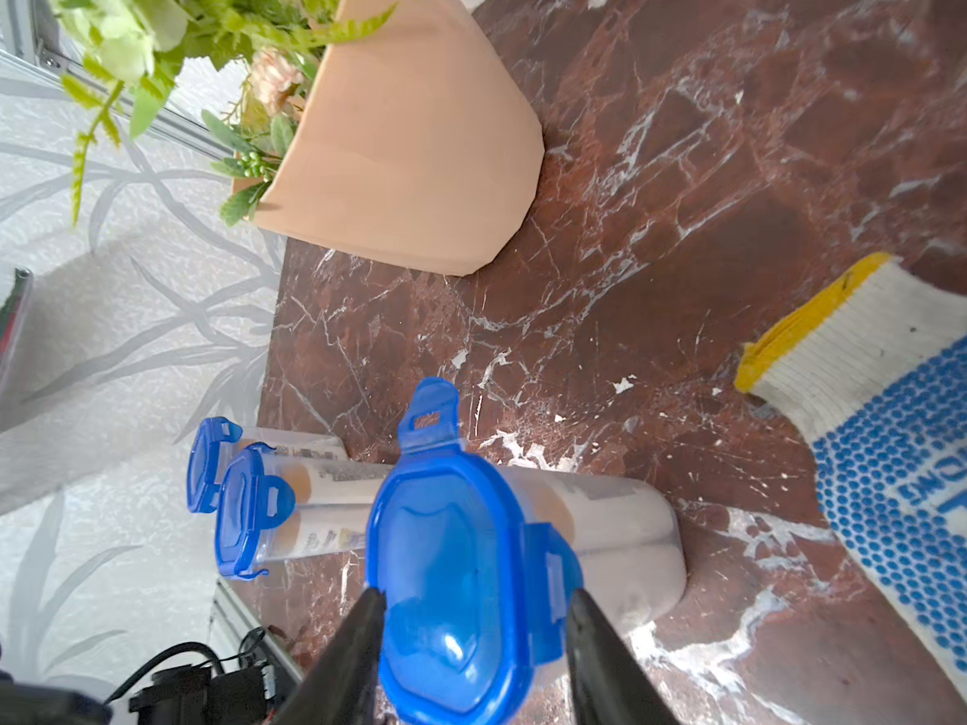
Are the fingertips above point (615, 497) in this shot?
No
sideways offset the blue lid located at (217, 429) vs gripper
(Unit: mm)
Left 247 millimetres
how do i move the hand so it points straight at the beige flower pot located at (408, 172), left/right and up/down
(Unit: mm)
Left 41 millimetres, up 76 millimetres
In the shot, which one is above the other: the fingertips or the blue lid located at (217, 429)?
The blue lid located at (217, 429)
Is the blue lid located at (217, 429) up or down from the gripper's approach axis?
Down
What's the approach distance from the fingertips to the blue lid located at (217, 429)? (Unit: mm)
Around 268 millimetres
